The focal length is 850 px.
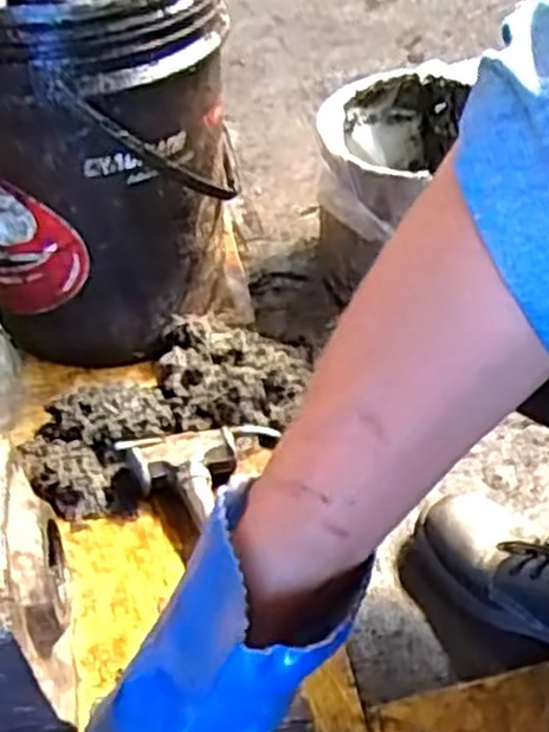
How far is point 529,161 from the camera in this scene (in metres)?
0.272

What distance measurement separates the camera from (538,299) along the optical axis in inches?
11.32

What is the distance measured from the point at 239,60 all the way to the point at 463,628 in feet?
4.296

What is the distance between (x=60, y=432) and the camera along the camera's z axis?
34.02 inches

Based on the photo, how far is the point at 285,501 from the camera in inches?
13.17

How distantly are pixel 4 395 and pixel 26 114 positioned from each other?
31.8 centimetres

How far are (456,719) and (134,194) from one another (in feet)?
1.852

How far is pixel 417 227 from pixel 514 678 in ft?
1.625

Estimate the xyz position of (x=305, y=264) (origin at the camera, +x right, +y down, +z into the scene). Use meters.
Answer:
(0.044, -0.130, 1.132)

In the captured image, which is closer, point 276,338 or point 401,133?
point 276,338

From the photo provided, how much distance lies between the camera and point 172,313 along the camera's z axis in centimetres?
96.6

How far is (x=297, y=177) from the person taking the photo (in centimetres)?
131.5

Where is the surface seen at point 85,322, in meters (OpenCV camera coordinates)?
(-0.196, -0.043, 0.938)

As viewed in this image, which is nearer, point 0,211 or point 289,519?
point 289,519

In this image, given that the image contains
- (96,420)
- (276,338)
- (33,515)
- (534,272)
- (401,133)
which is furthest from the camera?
(401,133)

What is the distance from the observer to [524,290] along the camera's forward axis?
286mm

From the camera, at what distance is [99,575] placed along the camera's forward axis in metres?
0.769

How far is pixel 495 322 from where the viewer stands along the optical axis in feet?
0.981

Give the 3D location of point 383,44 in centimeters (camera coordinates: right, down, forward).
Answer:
(23.0, -65.1, 180.4)

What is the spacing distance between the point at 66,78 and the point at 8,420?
14.13 inches

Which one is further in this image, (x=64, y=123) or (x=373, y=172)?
(x=373, y=172)

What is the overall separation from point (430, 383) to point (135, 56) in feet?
1.867

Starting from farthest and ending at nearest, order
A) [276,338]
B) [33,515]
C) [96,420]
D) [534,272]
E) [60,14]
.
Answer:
[276,338]
[96,420]
[60,14]
[33,515]
[534,272]
